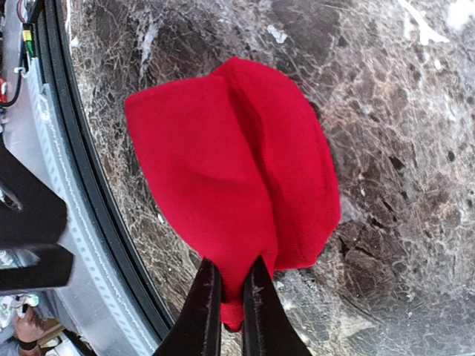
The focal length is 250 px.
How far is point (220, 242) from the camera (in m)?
0.073
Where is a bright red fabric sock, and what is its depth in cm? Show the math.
Location: (233, 152)
Opposite edges: (168, 221), (324, 136)
Size in the image = sqrt((324 - 168)^2 + (221 - 136)^2) = 178 px
Actual size ≈ 5.5 cm
Depth = focal length * actual size / size in the image = 250 * 5.5 / 178 = 7.7 cm
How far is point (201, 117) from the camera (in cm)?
7.3
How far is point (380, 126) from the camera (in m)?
0.064
